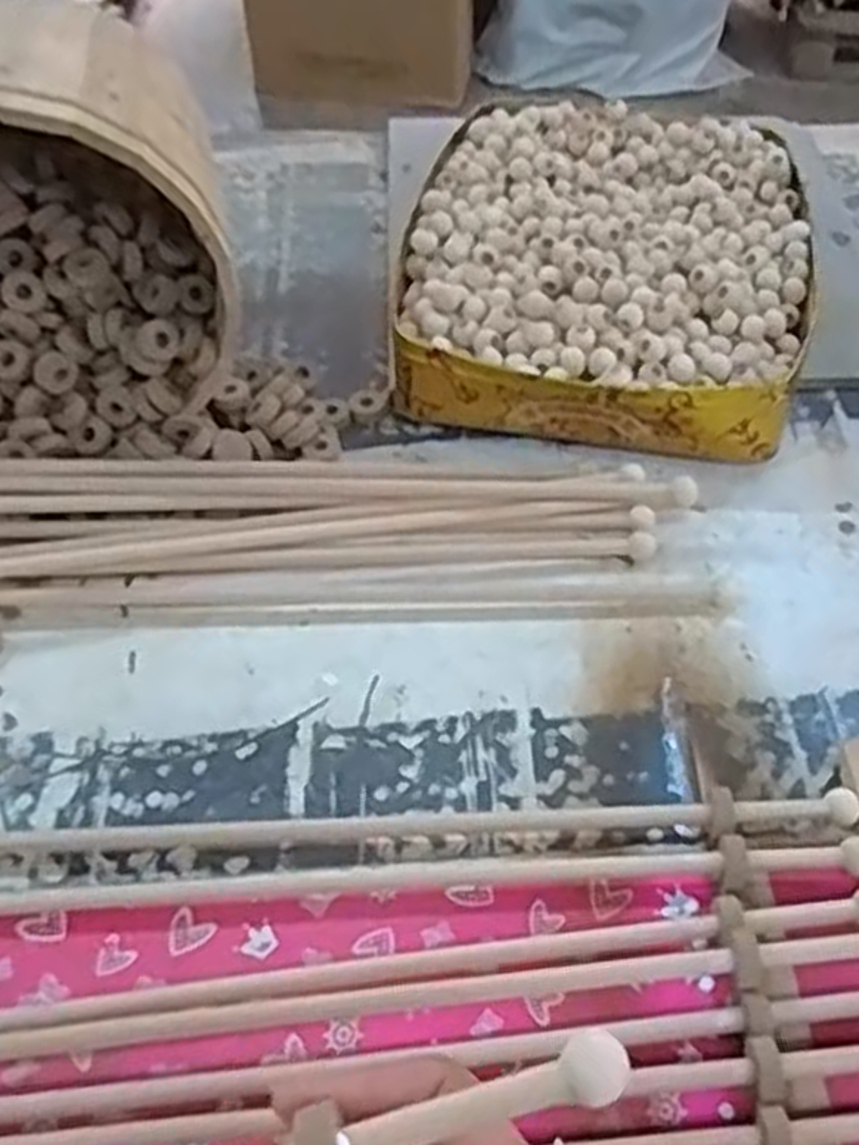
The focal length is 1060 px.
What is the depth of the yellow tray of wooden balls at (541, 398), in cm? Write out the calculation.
Endpoints: (390, 279), (815, 279)
True size: about 32.6 cm
Size in the image = 815 - 390 = 425 px
Depth = focal length * true size / size in the image = 1060 * 32.6 / 425 = 81.3 cm
